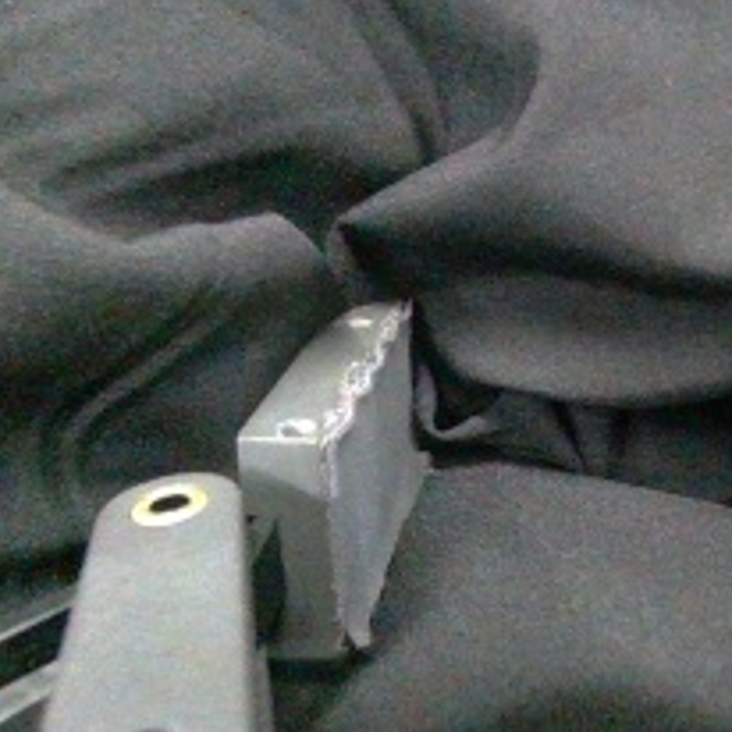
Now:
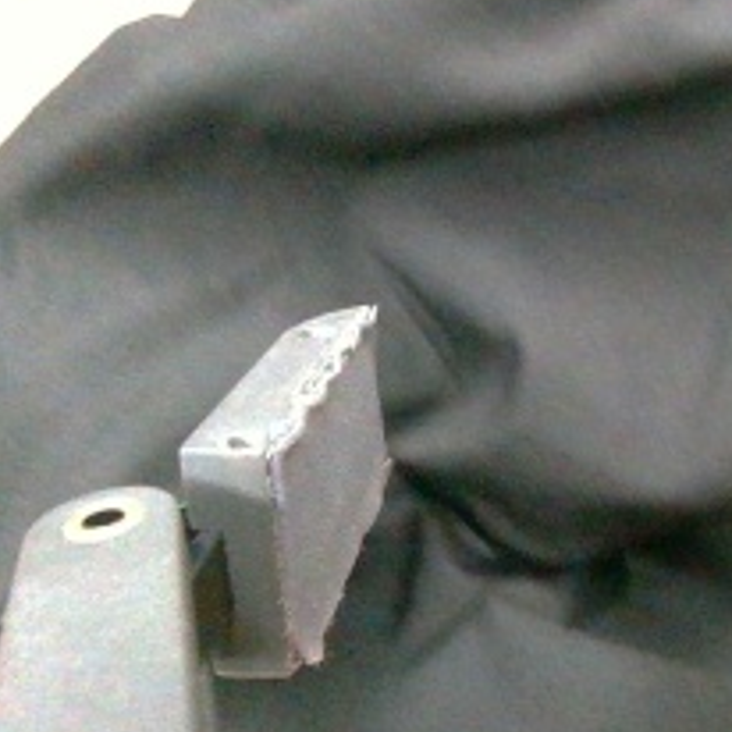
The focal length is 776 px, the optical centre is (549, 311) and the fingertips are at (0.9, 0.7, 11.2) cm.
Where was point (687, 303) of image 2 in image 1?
out of view
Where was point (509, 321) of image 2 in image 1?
[532, 36]
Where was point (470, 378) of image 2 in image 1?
[466, 104]
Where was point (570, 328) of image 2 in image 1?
[615, 56]
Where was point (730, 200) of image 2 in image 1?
out of view
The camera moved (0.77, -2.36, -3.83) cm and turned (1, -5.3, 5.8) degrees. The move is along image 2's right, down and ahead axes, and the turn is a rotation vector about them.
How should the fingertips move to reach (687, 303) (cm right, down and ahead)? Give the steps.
In image 1: out of view, so can't triangulate
Depth ≈ 9.9 cm
Right of the camera = (x − centre x) × depth ÷ focal length = (687 − 549) × 9.9 ÷ 776 = 1.8 cm
Down from the camera = (y − centre y) × depth ÷ focal length = (303 − 311) × 9.9 ÷ 776 = -0.1 cm
From the fingertips = (right, down, depth) − fingertips = (1.8, -0.1, 9.9) − (0.9, 0.7, 11.2) = (0.9, -0.8, -1.3) cm
Between the fingers? maybe
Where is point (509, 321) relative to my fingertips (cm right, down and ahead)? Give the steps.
In image 1: (532, 36)
Lens distortion: small
Corrected for the turn = (532, 36) rotated by (-1, 5.3, -5.8) degrees = (577, 50)
Disparity in y = 50 − 321 = -271 px
Pixels from centre = 50 − 311 = -261 px
Depth = (focal length × move down − pixels from centre × move ahead) ÷ disparity = (776 × (-2.36) − (-261) × (-3.83)) ÷ (-271) = (-1831.36 − 999.63) ÷ (-271) = -2830.99 ÷ (-271) = 10.4 cm
Right of the camera = (x − centre x) × depth ÷ focal length = (509 − 549) × 10.4 ÷ 776 = -0.5 cm
Down from the camera = (y − centre y) × depth ÷ focal length = (321 − 311) × 10.4 ÷ 776 = 0.1 cm
From the fingertips = (right, down, depth) − fingertips = (-0.5, 0.1, 10.4) − (0.9, 0.7, 11.2) = (-1.4, -0.6, -0.8) cm
Between the fingers? yes
